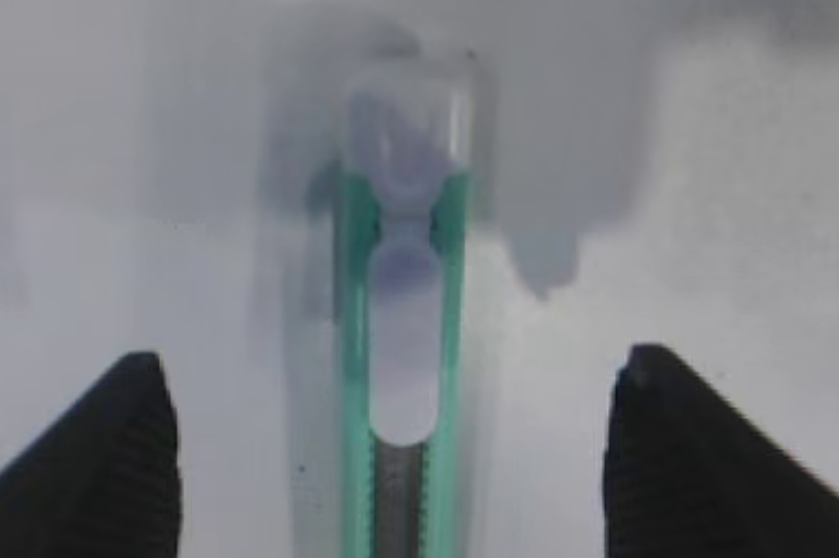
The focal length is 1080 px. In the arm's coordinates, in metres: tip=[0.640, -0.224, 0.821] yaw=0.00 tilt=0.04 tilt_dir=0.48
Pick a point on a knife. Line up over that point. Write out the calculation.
Knife: pixel (399, 395)
Spot straight below the gripper: (382, 320)
Offset right in the image ~ 0.002 m
Offset up in the image ~ -0.010 m
Image right, in the arm's axes = (cos(yaw), sin(yaw)) = (cos(0.00), sin(0.00)) = (1.000, 0.000)
Image up, in the arm's axes = (-sin(yaw), cos(yaw)) = (0.000, 1.000)
Move = offset right * image right + offset up * image up = 0.002 * (1.000, 0.000) + (-0.010) * (0.000, 1.000) = (0.002, -0.010) m
Goal = tip + move = (0.640, -0.224) + (0.002, -0.010) = (0.642, -0.234) m
Length of the move = sqrt(0.002**2 + (-0.010)**2) = 0.010 m
Lined up to begin with (within 0.02 m)? 0.010 < 0.02, so yes
